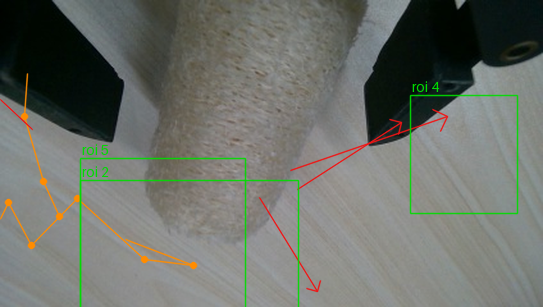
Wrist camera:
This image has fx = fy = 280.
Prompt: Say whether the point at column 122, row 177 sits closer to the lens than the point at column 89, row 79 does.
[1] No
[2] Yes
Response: 1

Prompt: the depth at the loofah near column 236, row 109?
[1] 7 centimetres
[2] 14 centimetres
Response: 1

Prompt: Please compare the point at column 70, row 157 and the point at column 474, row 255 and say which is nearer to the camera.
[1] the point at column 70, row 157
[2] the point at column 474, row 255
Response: 1

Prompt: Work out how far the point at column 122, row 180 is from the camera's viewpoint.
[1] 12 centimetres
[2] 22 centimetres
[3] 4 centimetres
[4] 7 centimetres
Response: 1

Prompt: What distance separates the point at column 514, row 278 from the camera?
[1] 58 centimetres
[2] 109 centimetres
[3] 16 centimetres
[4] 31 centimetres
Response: 3

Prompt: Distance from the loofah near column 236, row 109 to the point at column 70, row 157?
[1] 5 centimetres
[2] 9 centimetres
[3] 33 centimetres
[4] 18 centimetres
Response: 2

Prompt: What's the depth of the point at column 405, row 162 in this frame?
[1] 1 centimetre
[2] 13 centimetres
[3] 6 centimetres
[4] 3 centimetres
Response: 2

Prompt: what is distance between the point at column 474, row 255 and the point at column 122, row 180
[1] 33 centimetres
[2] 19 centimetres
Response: 2

